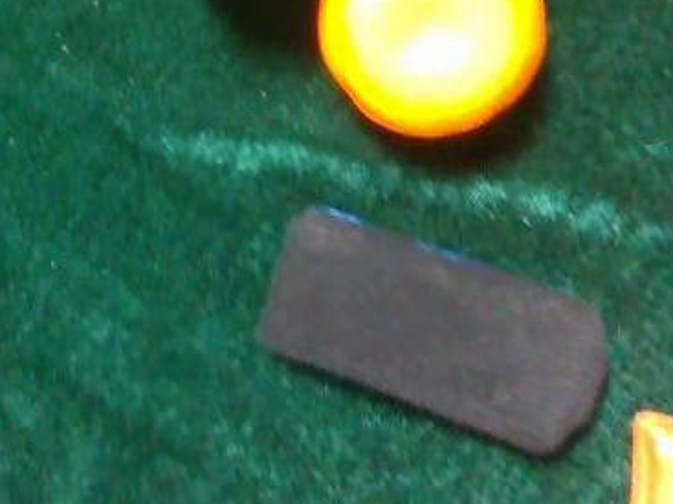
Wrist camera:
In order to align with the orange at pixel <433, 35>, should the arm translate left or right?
The answer is right.
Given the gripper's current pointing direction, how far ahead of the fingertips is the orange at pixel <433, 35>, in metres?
Roughly 0.238 m.
